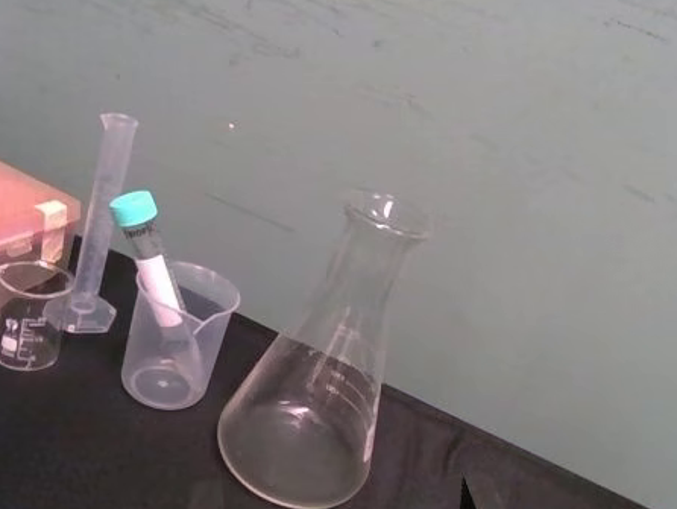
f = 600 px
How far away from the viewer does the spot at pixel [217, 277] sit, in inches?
13.1 inches or so.
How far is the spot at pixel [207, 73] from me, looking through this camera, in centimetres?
The camera is 67.0 centimetres from the spot at pixel [207, 73].
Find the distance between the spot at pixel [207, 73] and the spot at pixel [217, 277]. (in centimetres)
approx 40.7 centimetres
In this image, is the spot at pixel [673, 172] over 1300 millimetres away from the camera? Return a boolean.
False
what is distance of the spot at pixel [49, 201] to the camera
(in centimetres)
That's 37.5 centimetres.
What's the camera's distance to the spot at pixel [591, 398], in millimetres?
Around 637 millimetres.
